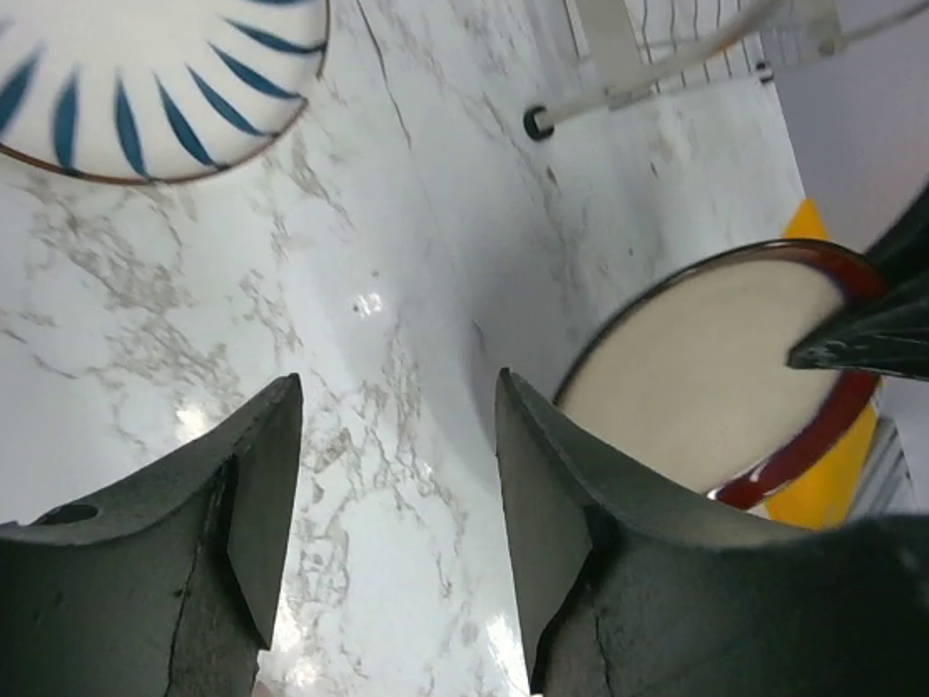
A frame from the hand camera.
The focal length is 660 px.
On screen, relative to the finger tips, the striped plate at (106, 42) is higher.
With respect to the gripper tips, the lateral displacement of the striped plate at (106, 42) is 12 centimeters to the left.
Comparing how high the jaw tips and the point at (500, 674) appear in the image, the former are higher.
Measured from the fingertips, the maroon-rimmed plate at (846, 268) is 29 centimeters away.
